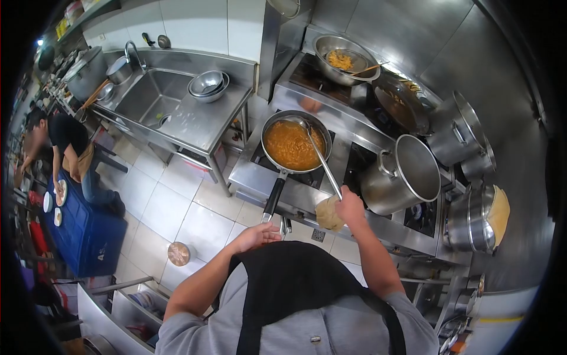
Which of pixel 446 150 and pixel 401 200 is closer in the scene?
pixel 401 200

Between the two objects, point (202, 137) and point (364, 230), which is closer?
point (364, 230)

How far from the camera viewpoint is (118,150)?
4.685ft

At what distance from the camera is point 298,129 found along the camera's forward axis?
77.3 centimetres

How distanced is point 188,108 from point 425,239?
1.50 metres

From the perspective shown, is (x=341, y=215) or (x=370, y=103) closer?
(x=341, y=215)

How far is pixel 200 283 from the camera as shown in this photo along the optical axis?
13.22 inches

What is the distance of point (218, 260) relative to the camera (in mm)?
407

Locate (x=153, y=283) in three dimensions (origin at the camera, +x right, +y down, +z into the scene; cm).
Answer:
(-109.1, 90.8, 104.1)

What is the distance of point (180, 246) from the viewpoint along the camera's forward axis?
3.410ft

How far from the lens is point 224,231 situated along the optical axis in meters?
1.39

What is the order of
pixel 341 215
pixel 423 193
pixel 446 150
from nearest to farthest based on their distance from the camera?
1. pixel 341 215
2. pixel 423 193
3. pixel 446 150

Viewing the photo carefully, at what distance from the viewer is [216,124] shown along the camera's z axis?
0.70m

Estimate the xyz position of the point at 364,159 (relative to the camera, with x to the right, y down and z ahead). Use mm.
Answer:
(404, -84, 834)

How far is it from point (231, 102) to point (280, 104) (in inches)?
10.39

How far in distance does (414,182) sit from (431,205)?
1.511 ft

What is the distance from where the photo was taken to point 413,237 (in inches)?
37.53

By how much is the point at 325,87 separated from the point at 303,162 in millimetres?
451

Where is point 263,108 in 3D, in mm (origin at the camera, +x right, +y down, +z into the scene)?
(-105, -367, 933)

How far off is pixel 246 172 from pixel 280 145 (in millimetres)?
183

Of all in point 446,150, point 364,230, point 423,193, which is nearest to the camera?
point 364,230

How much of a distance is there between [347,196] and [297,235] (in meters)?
0.99

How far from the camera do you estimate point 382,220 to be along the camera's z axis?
755 mm
